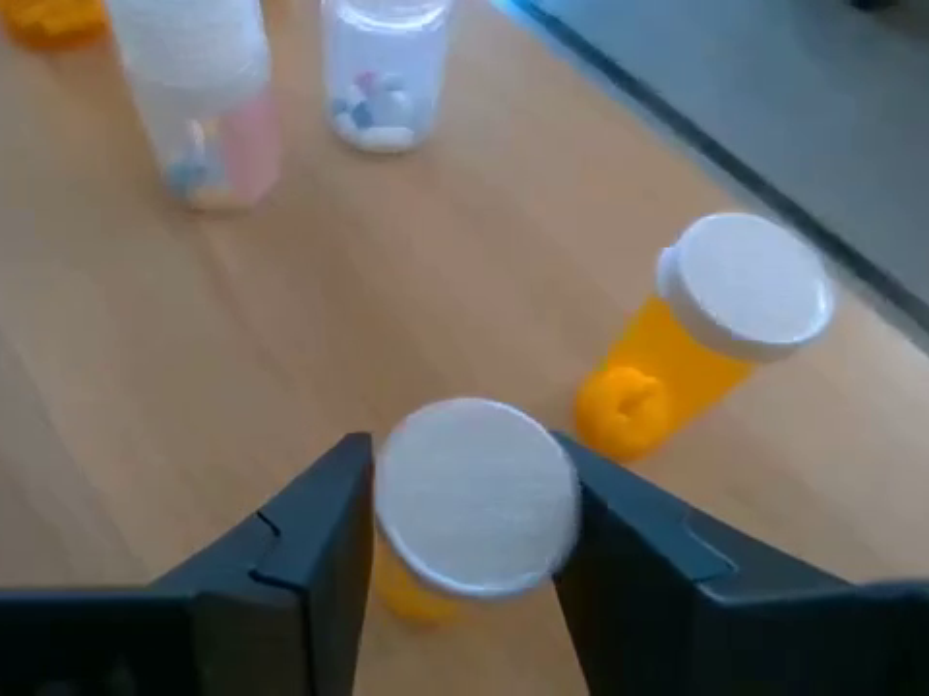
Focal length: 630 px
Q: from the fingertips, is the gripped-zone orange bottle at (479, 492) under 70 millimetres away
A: yes
